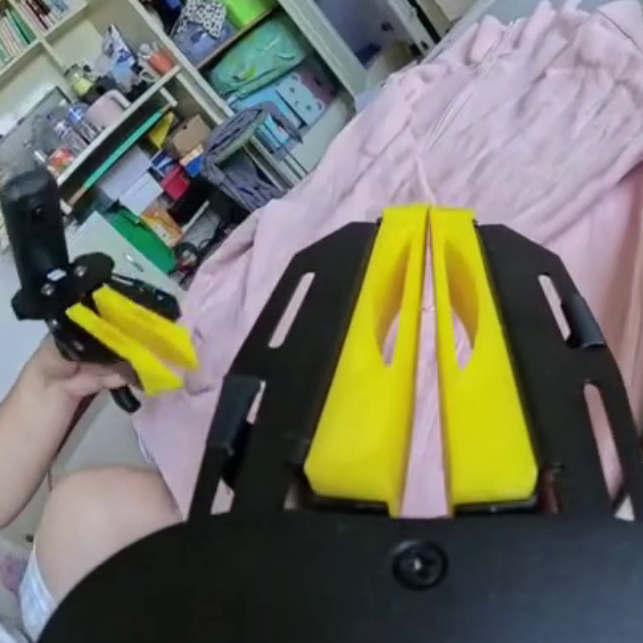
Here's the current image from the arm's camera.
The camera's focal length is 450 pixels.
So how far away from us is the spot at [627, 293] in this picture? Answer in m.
0.22 metres
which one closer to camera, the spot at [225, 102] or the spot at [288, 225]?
The spot at [288, 225]
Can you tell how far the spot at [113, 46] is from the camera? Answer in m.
2.26 metres
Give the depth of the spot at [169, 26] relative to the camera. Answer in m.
2.19 metres
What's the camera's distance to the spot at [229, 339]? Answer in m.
0.49 metres
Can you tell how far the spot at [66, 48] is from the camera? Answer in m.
2.28 metres
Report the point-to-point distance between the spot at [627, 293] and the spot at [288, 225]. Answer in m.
0.43 metres
